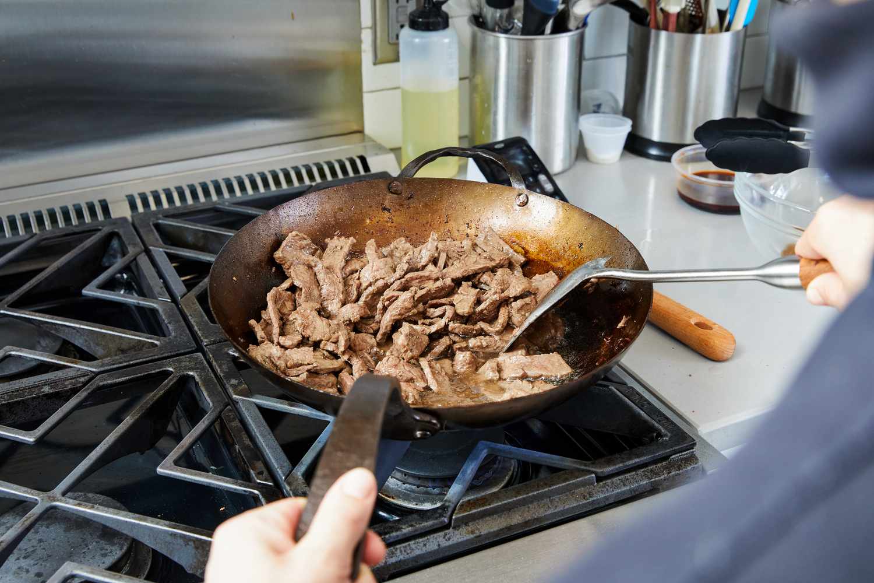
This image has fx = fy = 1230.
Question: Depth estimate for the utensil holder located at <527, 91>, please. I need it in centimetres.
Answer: 128.2

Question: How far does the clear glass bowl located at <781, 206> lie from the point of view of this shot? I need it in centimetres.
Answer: 112.8

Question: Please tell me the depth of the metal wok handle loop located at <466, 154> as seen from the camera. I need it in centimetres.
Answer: 107.6

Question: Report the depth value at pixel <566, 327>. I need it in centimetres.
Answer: 101.0

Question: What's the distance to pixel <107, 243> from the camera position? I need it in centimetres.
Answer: 115.8

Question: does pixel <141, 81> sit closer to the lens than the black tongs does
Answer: no

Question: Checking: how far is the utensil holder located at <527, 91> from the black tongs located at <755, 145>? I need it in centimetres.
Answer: 29.5

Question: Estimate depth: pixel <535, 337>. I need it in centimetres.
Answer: 100.3

